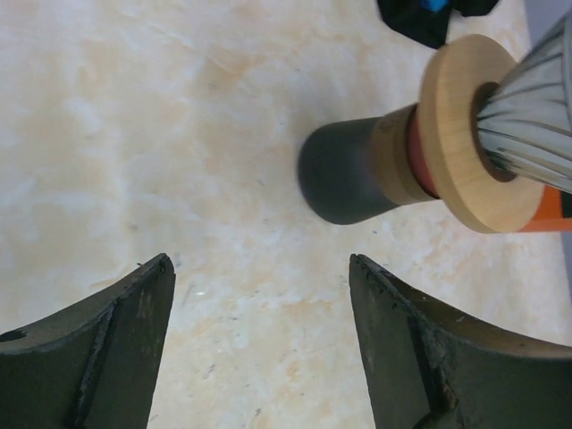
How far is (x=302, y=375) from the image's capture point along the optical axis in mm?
314

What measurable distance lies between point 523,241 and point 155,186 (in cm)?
50.1

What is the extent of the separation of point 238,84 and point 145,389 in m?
0.248

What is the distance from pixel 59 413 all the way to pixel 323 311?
0.284m

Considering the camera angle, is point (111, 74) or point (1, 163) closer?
point (1, 163)

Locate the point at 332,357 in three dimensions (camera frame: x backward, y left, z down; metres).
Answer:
(-0.333, -0.039, 0.123)

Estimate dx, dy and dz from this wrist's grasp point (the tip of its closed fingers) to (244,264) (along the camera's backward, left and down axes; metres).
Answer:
(-0.144, 0.022, 0.018)

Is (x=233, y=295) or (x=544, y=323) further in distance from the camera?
(x=544, y=323)

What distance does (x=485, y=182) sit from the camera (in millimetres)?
224

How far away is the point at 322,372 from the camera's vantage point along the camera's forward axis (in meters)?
0.326

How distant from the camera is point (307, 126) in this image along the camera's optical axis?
34.2cm

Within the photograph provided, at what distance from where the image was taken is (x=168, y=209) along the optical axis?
263 millimetres

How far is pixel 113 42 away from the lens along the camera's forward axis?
0.825 feet

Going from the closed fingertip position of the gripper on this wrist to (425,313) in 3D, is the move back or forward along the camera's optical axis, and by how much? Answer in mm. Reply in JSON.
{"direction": "back", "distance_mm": 58}

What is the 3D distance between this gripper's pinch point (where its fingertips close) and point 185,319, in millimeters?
139

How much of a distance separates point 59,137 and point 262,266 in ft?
0.547

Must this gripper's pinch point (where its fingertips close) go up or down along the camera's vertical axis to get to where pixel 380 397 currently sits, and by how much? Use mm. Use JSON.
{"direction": "down", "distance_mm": 33}

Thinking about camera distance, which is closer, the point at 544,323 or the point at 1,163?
the point at 1,163

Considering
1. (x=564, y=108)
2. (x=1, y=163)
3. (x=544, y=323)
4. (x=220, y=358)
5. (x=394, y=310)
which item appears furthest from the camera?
(x=544, y=323)

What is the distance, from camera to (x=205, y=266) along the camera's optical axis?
274mm

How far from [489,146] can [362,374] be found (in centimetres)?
22.9

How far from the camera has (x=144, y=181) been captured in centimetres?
25.5

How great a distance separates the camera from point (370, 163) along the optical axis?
0.275 meters

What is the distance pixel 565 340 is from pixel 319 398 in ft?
1.515

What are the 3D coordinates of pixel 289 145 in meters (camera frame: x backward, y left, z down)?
(-0.328, -0.002, -0.059)

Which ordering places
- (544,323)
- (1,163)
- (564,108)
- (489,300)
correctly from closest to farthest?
(564,108), (1,163), (489,300), (544,323)

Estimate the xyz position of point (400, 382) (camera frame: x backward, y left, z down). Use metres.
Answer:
(-0.097, -0.028, 0.041)
